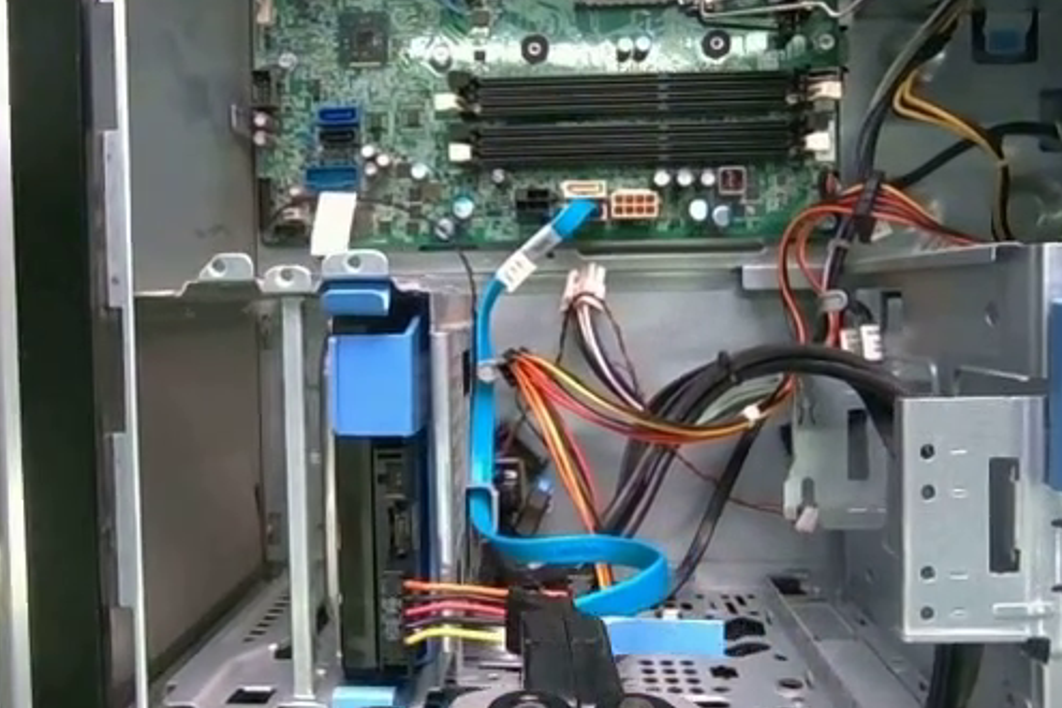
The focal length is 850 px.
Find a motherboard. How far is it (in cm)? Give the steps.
Position in the image: (535, 1)
Edges: (256, 22), (837, 22)
Apparent size = 837 - 256 = 581 px
True size ≈ 24.2 cm
Distance from the camera = focal length × true size / apparent size = 850 × 24.2 / 581 = 35.4 cm
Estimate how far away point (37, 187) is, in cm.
20.8
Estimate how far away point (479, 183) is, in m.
0.357
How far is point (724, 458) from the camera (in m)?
0.368
